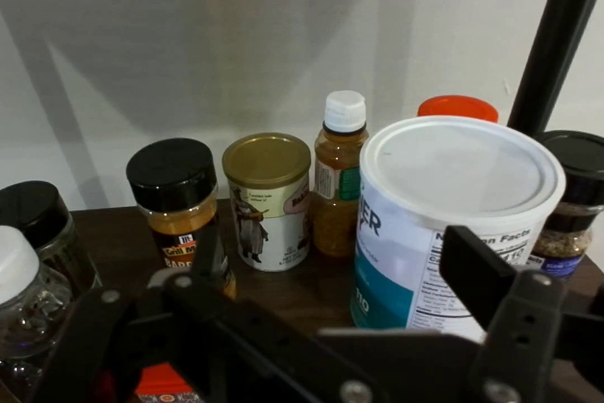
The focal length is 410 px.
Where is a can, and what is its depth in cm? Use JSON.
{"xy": [268, 207], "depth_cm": 31.3}
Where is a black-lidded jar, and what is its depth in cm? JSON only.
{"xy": [576, 195], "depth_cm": 23.5}
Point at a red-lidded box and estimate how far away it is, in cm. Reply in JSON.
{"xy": [165, 380], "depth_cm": 21.0}
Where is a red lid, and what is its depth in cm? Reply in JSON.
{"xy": [458, 106], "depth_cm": 29.4}
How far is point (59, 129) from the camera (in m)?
0.514
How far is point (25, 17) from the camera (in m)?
0.431
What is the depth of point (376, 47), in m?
0.460
